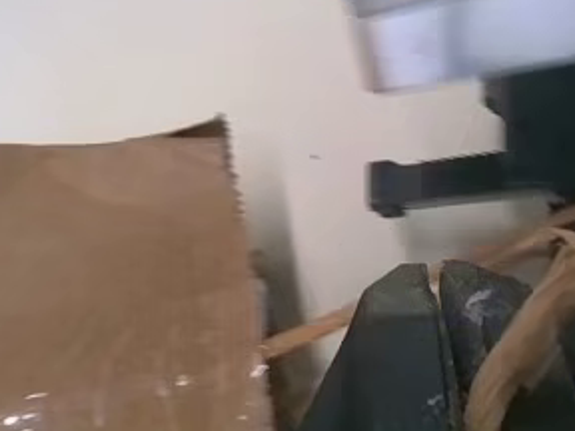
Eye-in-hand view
more remote of point (28, 208) and point (564, 414): point (28, 208)
point (476, 26) distance from viewpoint (cm): 9
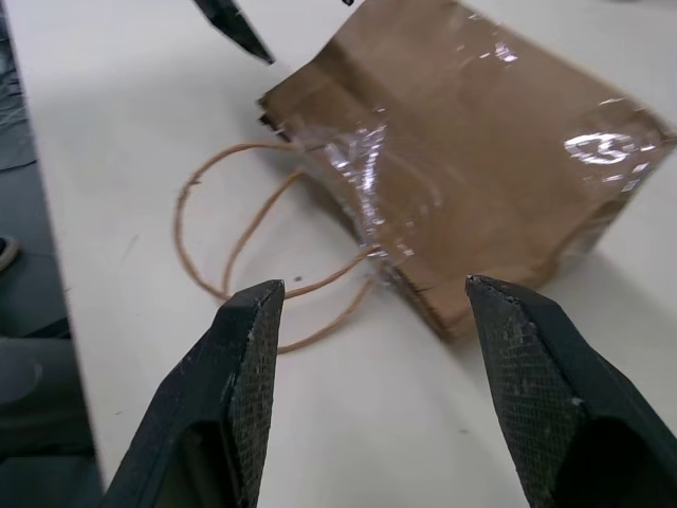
more remote of point (525, 477) and point (343, 58): point (343, 58)
point (470, 96) distance from viewpoint (cm): 23
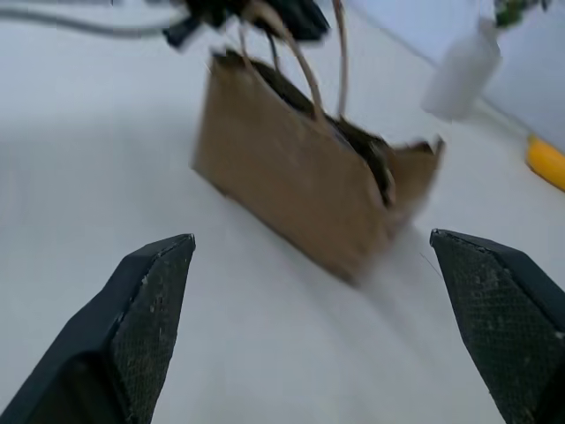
more remote of point (335, 270) and point (458, 132): point (458, 132)
point (538, 185) distance from viewpoint (cm): 51
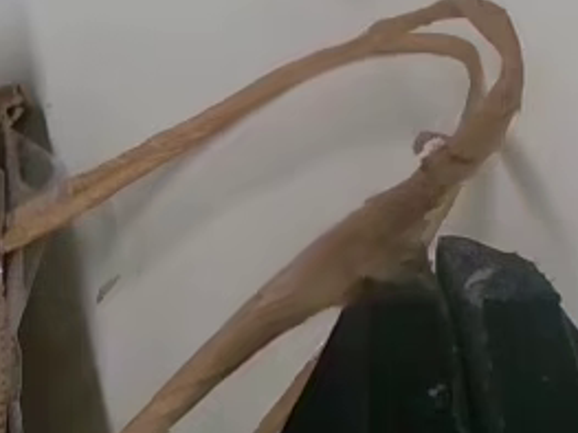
point (374, 289) distance from viewpoint (cm): 8
